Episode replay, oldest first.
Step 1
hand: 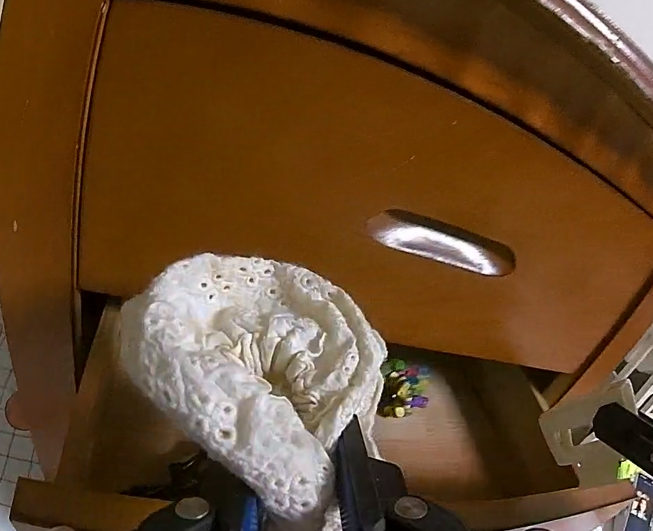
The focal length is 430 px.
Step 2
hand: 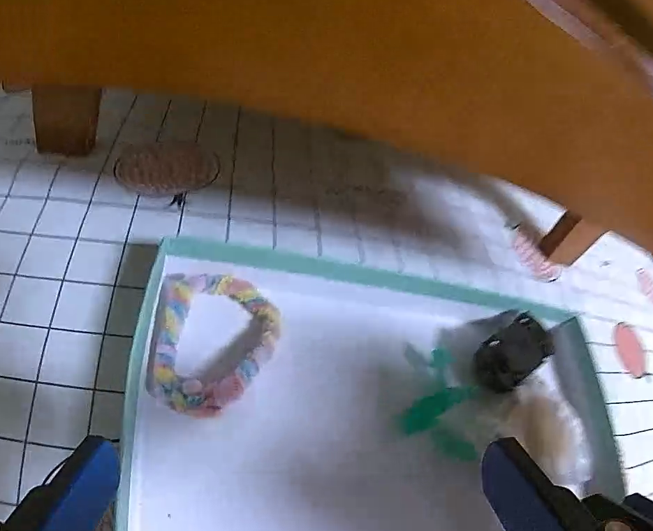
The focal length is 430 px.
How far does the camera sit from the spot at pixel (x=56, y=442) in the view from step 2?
0.144 meters.
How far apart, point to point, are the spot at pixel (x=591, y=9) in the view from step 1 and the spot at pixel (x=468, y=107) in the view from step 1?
0.076 meters.
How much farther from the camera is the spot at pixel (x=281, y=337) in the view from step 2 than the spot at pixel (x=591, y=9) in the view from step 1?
0.086 meters.
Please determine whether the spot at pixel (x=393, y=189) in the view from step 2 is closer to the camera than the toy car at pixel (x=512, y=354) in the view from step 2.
No.
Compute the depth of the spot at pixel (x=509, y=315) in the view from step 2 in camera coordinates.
0.269 meters.
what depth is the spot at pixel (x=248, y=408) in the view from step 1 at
0.087 meters.
